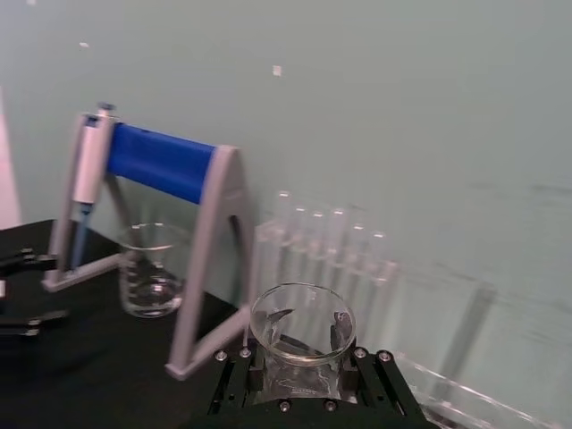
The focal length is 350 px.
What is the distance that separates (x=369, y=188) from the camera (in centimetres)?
39.9

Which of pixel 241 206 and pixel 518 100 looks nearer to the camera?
pixel 518 100

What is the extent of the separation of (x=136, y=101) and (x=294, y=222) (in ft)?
1.241

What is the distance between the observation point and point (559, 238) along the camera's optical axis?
12.23 inches

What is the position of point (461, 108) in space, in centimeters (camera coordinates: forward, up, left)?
(32.9, 10.0, -16.7)

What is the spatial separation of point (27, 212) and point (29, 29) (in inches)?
18.91

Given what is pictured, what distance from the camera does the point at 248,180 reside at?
0.495m

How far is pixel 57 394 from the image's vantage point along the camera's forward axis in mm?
381

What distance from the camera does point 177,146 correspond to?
0.425 m

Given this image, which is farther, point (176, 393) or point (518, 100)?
point (176, 393)

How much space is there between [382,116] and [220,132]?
23.6 centimetres

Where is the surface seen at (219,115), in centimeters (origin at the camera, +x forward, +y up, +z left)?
(49.8, 14.0, 9.1)

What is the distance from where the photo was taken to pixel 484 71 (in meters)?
0.312

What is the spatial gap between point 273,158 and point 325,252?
0.153 meters

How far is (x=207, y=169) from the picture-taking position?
0.400 metres

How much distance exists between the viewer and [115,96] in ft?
2.031

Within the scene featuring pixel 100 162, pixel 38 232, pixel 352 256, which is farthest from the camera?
pixel 38 232

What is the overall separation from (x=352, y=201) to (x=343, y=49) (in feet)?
0.549

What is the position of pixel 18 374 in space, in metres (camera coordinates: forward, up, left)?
(0.398, -0.182, 0.303)

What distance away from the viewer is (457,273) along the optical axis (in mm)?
367

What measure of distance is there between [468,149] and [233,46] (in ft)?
1.027

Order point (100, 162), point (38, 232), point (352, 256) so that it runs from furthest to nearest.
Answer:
1. point (38, 232)
2. point (100, 162)
3. point (352, 256)

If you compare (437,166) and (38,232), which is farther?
(38,232)
